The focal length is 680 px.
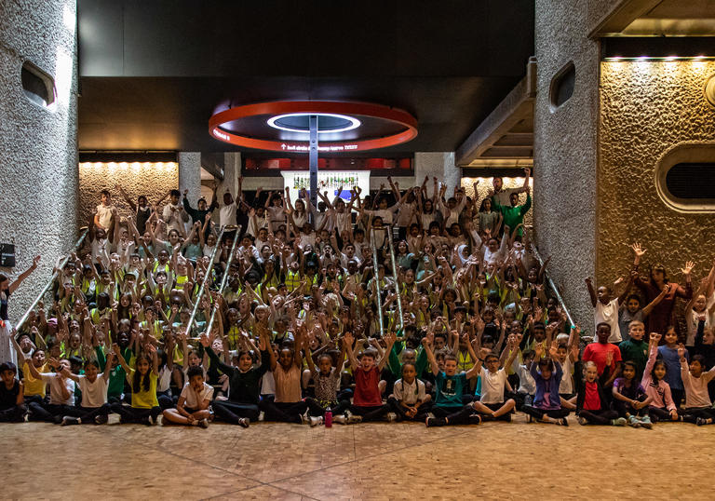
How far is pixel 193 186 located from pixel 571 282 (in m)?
13.1

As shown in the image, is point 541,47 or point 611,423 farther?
point 541,47

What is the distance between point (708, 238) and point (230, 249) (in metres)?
7.96

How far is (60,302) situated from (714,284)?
31.5 ft

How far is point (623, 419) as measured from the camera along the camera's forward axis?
781 centimetres

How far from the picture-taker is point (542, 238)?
11891mm

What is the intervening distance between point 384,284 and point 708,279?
4.82 metres

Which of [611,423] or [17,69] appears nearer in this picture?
[611,423]

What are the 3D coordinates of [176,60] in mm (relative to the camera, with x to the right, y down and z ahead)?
(-3299, -3469, 12312)

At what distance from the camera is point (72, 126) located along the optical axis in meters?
12.5

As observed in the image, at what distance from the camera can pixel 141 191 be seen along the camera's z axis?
19.3 meters

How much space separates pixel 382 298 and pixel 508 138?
7.52 m

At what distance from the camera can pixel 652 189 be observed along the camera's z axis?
9.69 m

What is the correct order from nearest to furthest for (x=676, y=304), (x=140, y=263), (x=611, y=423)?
(x=611, y=423) < (x=676, y=304) < (x=140, y=263)

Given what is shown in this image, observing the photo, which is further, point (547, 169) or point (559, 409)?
point (547, 169)

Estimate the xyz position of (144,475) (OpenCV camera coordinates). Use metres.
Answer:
(-1.79, 1.89, 5.67)

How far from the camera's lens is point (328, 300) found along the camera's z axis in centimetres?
1020

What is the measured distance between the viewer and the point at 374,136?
56.8ft

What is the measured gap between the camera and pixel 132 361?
891 centimetres

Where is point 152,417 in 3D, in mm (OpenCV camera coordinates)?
(-2417, 1968, 7957)

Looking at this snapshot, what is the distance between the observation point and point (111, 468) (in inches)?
231

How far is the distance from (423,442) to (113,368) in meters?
4.14

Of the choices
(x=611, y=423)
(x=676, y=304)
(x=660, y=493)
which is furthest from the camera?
(x=676, y=304)
